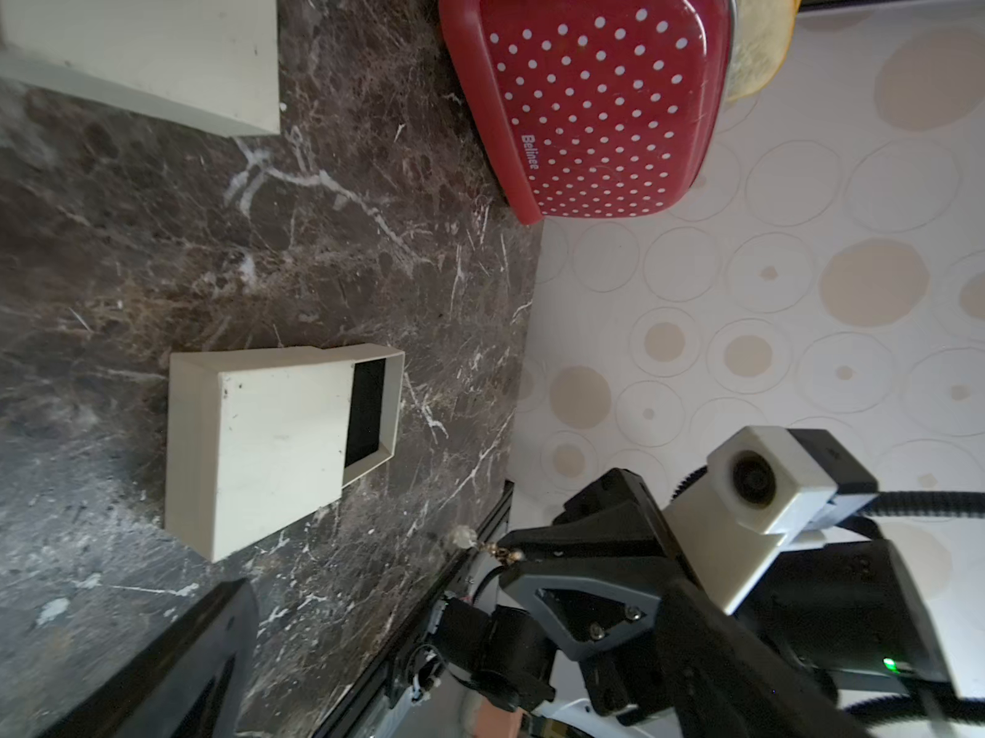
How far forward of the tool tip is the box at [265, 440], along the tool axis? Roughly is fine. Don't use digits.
ninety millimetres
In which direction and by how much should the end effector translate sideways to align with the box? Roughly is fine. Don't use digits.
eighty-four millimetres left
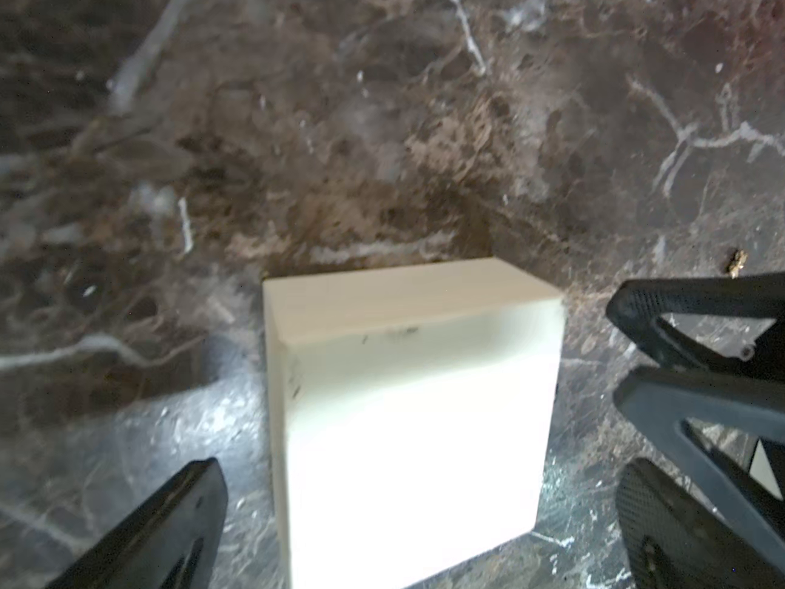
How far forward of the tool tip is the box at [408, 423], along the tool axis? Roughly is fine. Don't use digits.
ten millimetres
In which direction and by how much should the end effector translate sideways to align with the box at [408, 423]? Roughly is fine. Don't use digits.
two millimetres left
